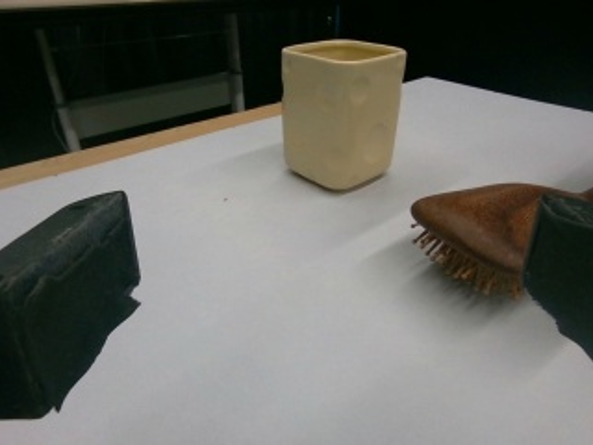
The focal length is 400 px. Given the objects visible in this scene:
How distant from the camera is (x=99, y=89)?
1657mm

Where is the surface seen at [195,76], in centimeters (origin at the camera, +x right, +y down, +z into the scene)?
(-45.2, -65.2, 180.4)

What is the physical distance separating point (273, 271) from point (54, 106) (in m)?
1.540

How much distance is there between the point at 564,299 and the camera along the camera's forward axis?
0.252 ft

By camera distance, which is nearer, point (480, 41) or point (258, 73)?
point (480, 41)

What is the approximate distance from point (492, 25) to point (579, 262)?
104.8cm

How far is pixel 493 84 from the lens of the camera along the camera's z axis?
0.953 metres

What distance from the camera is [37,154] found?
1531mm

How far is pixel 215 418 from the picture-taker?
17.7 cm

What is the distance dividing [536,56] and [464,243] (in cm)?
81.5

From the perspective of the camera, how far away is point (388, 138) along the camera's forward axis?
0.349 meters

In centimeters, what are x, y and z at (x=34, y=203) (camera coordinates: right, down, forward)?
(-22.0, -1.6, 33.8)

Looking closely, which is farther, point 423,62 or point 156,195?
point 423,62

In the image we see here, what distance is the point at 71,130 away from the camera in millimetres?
1517

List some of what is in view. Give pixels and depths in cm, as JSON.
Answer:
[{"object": "cup", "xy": [341, 112], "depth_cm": 30.5}]

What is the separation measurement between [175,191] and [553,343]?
0.976 ft

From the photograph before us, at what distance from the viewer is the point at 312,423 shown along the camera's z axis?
0.176 metres

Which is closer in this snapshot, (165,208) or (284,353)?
(284,353)
